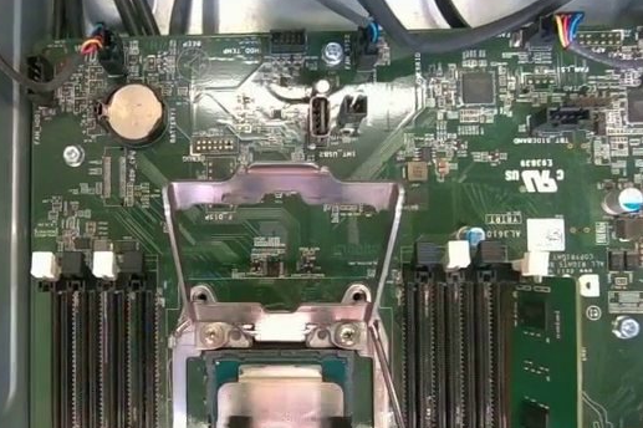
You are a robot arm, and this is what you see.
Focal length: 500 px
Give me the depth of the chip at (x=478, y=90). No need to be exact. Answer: 7 inches
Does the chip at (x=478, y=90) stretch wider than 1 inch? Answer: no
